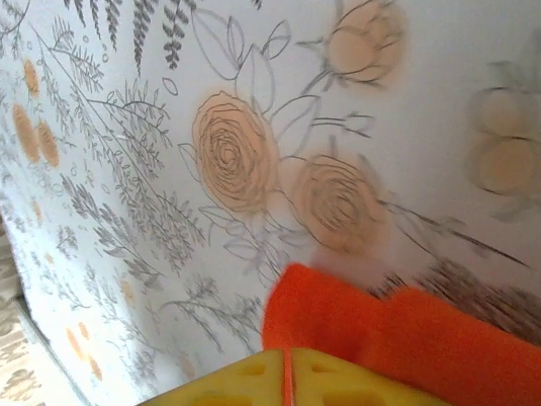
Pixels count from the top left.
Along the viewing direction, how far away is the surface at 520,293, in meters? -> 0.077
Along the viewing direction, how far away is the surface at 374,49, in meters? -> 0.084
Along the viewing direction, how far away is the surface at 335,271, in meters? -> 0.111
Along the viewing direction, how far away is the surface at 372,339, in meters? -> 0.089
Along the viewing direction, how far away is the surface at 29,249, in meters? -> 0.376
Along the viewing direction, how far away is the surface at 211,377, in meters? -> 0.075
